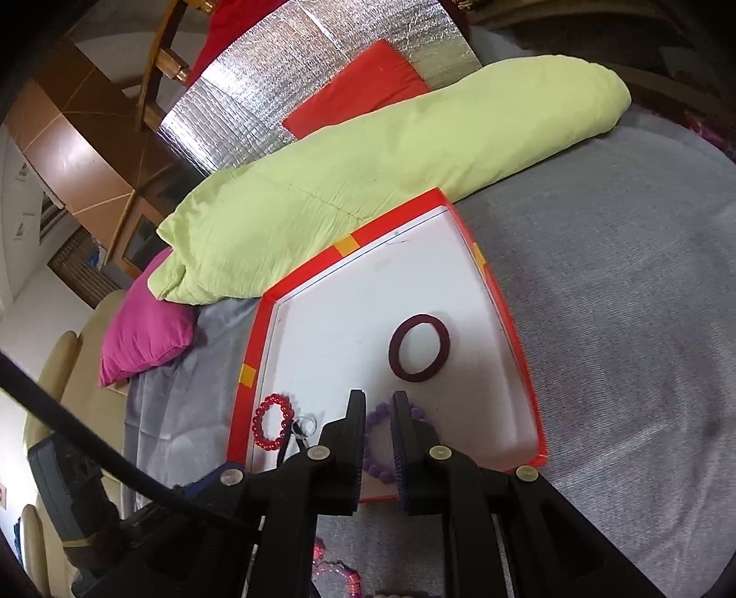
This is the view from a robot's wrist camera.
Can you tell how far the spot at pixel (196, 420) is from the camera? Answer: 37.9 centimeters
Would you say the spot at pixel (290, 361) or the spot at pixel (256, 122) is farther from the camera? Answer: The spot at pixel (256, 122)
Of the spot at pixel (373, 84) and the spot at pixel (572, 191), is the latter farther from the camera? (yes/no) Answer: No
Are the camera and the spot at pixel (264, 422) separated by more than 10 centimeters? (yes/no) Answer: Yes
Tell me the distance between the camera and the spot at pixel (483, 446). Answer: 14.0 centimeters
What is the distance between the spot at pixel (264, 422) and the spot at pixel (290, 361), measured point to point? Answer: 7.3 centimeters
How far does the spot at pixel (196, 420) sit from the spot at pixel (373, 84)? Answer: 87.6 centimeters
